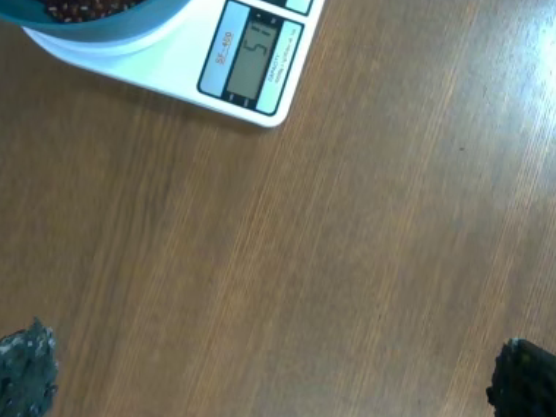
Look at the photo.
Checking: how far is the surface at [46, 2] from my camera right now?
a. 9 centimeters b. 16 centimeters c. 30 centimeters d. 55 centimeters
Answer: c. 30 centimeters
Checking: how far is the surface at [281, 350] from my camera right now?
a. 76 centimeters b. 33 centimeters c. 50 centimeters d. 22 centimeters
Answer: b. 33 centimeters
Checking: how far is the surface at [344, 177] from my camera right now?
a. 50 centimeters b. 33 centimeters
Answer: b. 33 centimeters
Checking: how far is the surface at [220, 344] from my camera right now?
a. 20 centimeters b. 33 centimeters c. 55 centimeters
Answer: b. 33 centimeters
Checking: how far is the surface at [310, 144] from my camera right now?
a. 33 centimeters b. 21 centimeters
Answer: a. 33 centimeters
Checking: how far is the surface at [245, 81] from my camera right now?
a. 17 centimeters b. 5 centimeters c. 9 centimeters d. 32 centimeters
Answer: d. 32 centimeters
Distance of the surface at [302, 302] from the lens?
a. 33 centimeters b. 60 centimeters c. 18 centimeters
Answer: a. 33 centimeters
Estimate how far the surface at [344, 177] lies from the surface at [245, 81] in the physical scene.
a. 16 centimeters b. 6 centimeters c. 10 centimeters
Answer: c. 10 centimeters
